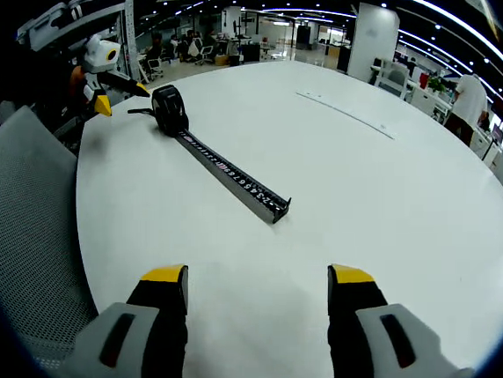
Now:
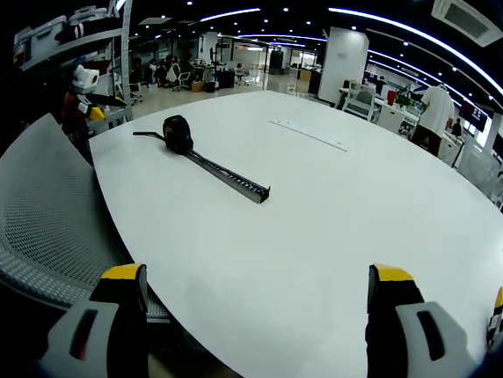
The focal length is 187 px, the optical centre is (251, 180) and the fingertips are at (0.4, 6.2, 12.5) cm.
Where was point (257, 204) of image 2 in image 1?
[270, 225]
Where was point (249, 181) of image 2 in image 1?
[258, 185]
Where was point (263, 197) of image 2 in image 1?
[278, 215]
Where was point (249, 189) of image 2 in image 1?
[257, 198]
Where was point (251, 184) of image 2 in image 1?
[262, 190]
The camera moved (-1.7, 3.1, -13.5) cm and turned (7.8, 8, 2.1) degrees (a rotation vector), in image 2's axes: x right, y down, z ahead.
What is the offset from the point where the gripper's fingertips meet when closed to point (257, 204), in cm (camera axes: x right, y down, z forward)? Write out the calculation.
Same point in image 1: (270, 225)
Lens distortion: small
Corrected for the turn = (270, 225) rotated by (-7.8, -8, -2.1) degrees = (246, 252)
Disparity in y = 252 - 204 = 48 px
Pixels from centre = 252 - 180 = 72 px
Depth = (focal length * move down - pixels from centre * move ahead) / disparity = (187 * 3.1 - 72 * (-13.5)) / 48 = (579.7 - (-972)) / 48 = 1551.7 / 48 = 32.3 cm
Right of the camera: about 1.2 cm
Down from the camera: about 4.2 cm
From the fingertips = (right, down, depth) - fingertips = (1.2, 4.2, 32.3) - (0.4, 6.2, 12.5) = (0.8, -2.0, 19.8) cm
Between the fingers? no
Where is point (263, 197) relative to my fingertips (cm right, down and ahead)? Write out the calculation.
Same point in image 1: (278, 215)
Lens distortion: small
Corrected for the turn = (278, 215) rotated by (-7.8, -8, -2.1) degrees = (254, 241)
Disparity in y = 241 - 197 = 44 px
Pixels from centre = 241 - 180 = 61 px
Depth = (focal length * move down - pixels from centre * move ahead) / disparity = (187 * 3.1 - 61 * (-13.5)) / 44 = (579.7 - (-823.5)) / 44 = 1403.2 / 44 = 31.9 cm
Right of the camera = (x - centre x) * depth / focal length = (263 - 251) * 31.9 / 187 = 2.0 cm
Down from the camera = (y - centre y) * depth / focal length = (197 - 180) * 31.9 / 187 = 2.9 cm
From the fingertips = (right, down, depth) - fingertips = (2.0, 2.9, 31.9) - (0.4, 6.2, 12.5) = (1.6, -3.3, 19.4) cm
Between the fingers? no
